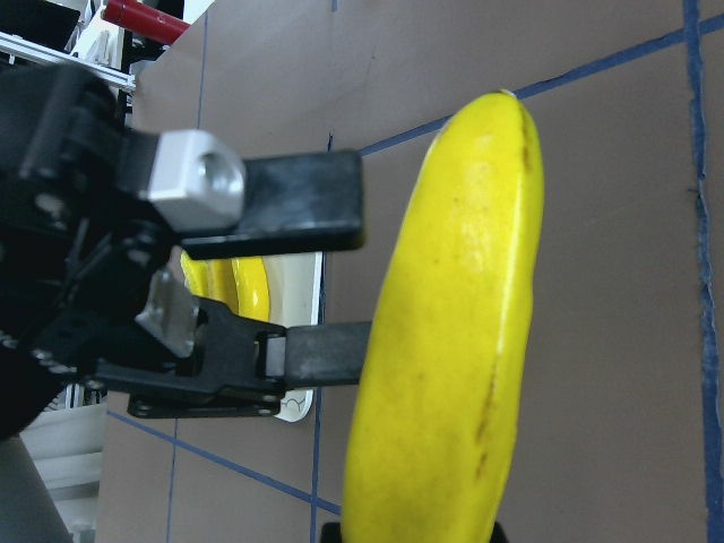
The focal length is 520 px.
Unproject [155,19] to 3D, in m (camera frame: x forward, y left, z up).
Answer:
(1.168, 0.464, 0.559)

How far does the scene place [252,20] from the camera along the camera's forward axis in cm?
84.8

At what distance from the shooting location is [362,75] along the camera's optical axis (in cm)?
61.7

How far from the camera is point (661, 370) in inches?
13.53

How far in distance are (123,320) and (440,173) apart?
0.336 feet

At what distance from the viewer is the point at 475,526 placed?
11.6cm

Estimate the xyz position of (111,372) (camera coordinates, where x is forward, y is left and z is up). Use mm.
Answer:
(177, 85, -35)

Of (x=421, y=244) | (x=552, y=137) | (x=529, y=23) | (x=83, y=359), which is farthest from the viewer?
(x=529, y=23)

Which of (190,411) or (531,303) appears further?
(190,411)

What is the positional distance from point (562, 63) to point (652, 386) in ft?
0.843

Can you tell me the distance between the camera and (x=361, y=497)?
12.6 centimetres

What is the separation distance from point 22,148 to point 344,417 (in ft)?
1.669

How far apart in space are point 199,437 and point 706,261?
738 millimetres

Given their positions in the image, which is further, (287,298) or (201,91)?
(201,91)

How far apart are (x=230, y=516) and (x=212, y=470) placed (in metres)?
0.081

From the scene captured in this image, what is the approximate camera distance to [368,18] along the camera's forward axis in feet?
2.038

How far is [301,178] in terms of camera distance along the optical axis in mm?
131

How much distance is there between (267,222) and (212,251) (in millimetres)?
17

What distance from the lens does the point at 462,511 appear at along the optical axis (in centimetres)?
11.5

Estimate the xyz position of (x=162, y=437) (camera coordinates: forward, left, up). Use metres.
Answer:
(0.937, 0.360, -0.300)

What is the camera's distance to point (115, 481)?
109.1cm

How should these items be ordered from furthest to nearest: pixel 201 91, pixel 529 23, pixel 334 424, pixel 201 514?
pixel 201 91 → pixel 201 514 → pixel 334 424 → pixel 529 23

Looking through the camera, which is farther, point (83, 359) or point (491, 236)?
point (83, 359)
